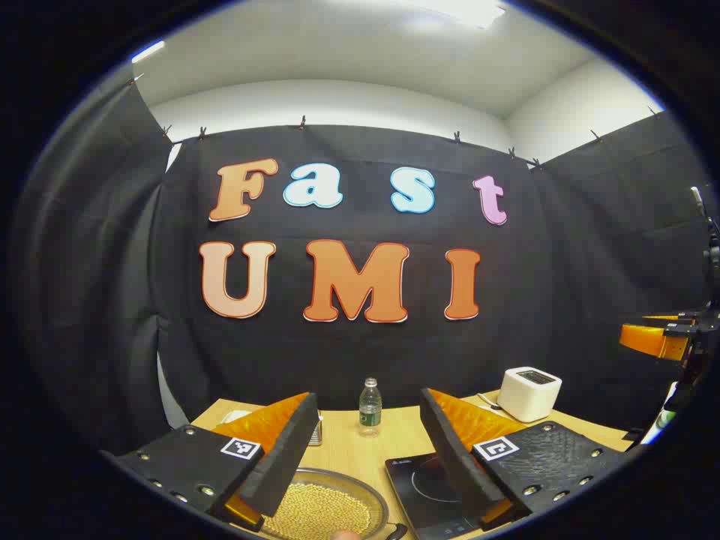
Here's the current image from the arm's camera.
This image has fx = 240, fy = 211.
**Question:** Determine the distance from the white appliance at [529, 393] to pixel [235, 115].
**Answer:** About 88.2 in.

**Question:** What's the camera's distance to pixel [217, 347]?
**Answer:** About 31.2 in.

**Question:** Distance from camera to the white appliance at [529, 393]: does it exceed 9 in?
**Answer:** Yes.

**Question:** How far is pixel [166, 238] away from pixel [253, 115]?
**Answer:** About 43.8 in.

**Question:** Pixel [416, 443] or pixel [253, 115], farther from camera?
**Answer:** Pixel [253, 115].

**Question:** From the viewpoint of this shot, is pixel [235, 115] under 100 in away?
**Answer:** Yes.

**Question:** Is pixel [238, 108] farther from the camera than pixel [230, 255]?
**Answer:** Yes.

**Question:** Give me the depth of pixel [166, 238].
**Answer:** About 31.3 in.

